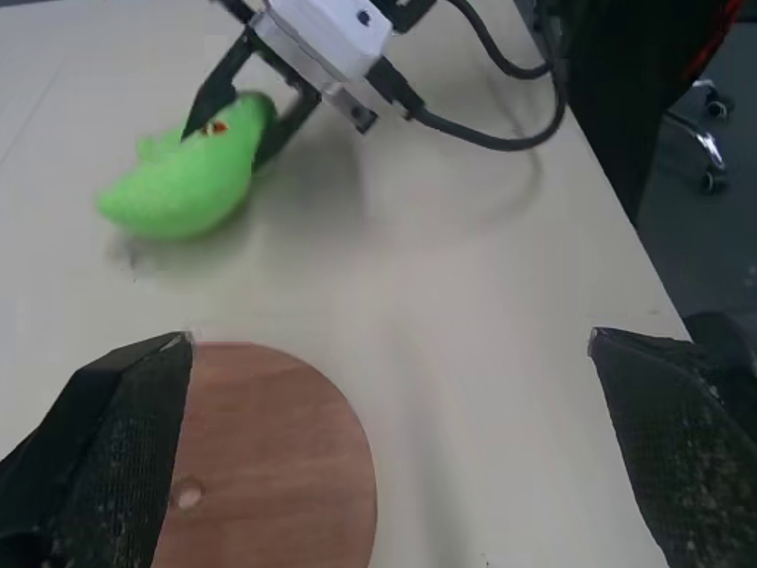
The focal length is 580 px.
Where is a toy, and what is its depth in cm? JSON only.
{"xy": [187, 181], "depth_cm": 26.4}
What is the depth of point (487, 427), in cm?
22.8
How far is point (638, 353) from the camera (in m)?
0.086
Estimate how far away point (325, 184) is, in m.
0.335
